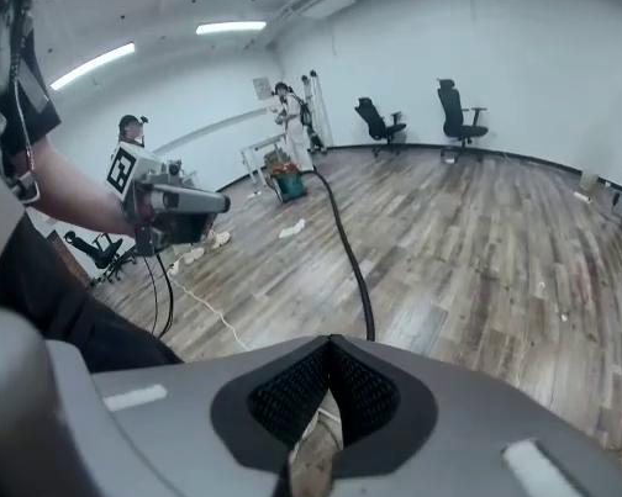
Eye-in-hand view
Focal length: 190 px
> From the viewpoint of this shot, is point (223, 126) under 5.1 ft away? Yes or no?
no
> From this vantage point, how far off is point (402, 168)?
7.3 ft
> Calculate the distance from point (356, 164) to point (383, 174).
2.5 ft
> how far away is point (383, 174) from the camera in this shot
7.3 ft
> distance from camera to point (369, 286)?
3.3 ft
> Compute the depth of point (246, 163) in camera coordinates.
11.4 ft
